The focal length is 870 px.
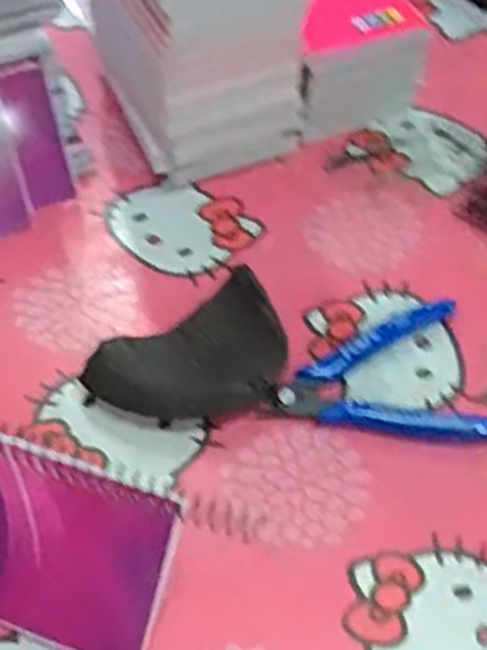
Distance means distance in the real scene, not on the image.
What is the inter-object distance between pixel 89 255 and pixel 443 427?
218mm

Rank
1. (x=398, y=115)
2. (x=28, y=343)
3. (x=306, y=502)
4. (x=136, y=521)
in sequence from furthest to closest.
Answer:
(x=398, y=115) > (x=28, y=343) > (x=306, y=502) > (x=136, y=521)

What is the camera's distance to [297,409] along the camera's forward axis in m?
0.43

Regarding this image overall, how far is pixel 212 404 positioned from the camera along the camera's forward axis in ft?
1.39

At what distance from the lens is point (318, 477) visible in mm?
408

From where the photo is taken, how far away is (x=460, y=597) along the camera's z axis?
371 mm

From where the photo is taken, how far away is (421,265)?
0.50 m

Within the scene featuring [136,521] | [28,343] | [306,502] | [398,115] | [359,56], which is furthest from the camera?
[398,115]

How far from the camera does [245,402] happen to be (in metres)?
0.43

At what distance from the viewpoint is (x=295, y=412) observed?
0.43 meters

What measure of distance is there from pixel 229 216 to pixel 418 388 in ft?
0.51

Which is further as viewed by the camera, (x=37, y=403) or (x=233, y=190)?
(x=233, y=190)

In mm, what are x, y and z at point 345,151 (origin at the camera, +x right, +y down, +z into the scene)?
(63, -107, 559)

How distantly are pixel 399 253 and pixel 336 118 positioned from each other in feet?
0.34

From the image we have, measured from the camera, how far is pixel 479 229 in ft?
1.70

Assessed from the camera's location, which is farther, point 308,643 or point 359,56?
point 359,56

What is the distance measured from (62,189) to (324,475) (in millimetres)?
238

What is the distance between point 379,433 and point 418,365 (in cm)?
4.8

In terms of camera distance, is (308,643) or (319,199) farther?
(319,199)

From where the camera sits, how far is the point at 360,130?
1.872ft

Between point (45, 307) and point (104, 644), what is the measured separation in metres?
0.20

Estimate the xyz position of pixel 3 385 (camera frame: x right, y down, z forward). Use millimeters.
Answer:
(-121, 30, 431)

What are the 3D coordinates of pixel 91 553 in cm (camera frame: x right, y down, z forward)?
(-6.0, 9.1, 33.6)
